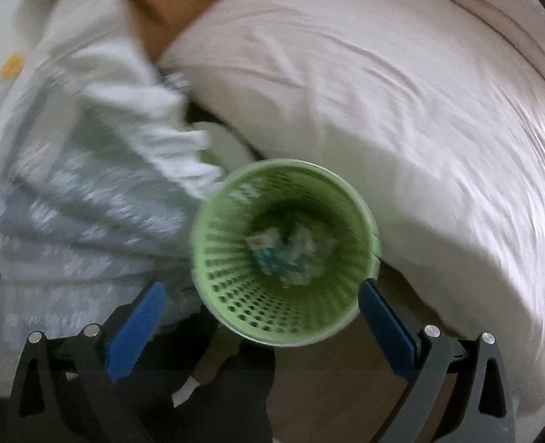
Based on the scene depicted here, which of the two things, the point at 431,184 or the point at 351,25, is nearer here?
the point at 431,184

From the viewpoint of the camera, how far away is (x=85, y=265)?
292 mm

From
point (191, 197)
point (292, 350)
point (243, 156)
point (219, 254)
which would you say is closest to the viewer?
point (191, 197)

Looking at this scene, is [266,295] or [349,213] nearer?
[349,213]

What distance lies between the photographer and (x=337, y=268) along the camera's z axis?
0.47 m

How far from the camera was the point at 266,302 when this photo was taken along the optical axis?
441mm

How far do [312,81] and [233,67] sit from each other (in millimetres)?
175

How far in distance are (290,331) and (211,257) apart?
173 mm

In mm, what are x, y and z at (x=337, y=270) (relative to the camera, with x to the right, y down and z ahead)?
(132, 98, 455)

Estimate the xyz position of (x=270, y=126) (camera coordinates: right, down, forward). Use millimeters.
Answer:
(-3, -171, 401)

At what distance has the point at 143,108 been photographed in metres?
0.18

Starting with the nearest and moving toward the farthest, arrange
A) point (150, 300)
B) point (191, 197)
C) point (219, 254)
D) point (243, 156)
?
point (150, 300), point (191, 197), point (219, 254), point (243, 156)

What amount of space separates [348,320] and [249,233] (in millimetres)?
298

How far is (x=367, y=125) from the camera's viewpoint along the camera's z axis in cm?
33.8

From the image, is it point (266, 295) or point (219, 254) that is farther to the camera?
point (266, 295)

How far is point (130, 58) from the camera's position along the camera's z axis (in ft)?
0.50

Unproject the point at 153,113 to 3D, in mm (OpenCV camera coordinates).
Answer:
(-118, -108, 194)

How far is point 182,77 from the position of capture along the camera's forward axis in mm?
465

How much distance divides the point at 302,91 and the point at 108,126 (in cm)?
32.0

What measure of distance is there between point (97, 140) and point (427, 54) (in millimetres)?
634

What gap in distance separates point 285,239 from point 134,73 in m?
0.44

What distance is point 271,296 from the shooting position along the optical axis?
485 mm

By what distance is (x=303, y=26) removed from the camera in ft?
1.29
